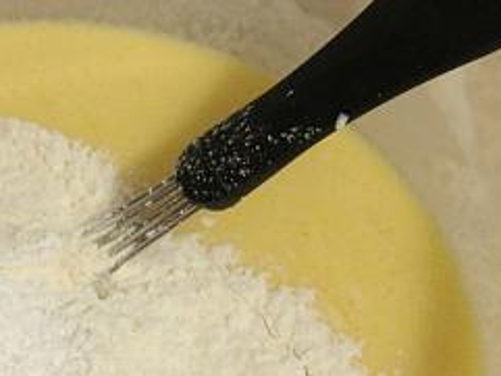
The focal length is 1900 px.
Along the viewing direction, how far away is the point at 225,63? I need it in centimetres. Round it. Leave out the unit. 50
the depth at the metal whisk wires? I need it in centimetres. Round it. Leave out the unit. 44
I'd like the distance from the camera to the liquid batter in bowl at 271,235. I need it in centimetres. Round it. Leave out the unit. 46
Camera distance of the point at 223,32? I need it in centimetres. Round it. Leave out the unit. 50
